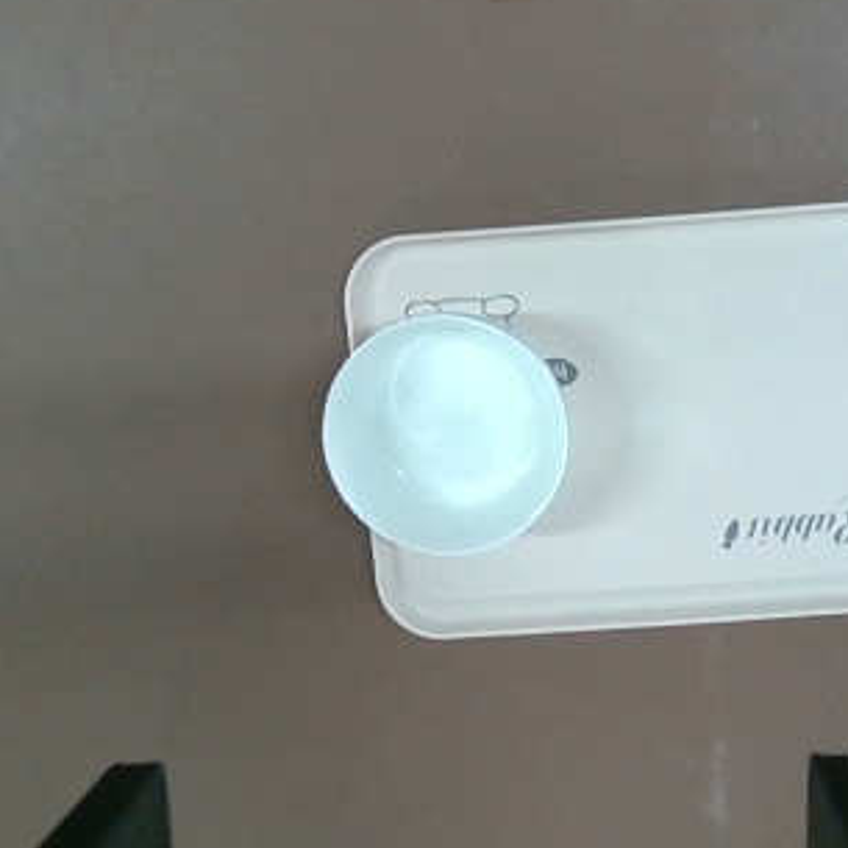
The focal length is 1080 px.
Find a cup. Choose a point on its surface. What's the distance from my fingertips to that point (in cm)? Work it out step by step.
Where the fingertips would meet: pixel (494, 778), depth ≈ 16.4 cm
Cup: pixel (446, 412), depth ≈ 56.0 cm
Ahead = object depth − fingertip depth = 56.0 − 16.4 = 39.6 cm
Right of the fingertips ≈ -5.0 cm
Down from the fingertips ≈ -4.0 cm
Distance = √(ahead² + right² + down²) = √(39.6² + (-5.0)² + (-4.0)²) = 40.1 cm
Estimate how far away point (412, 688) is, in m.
0.604
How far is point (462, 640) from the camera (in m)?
0.599
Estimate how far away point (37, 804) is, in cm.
62.2
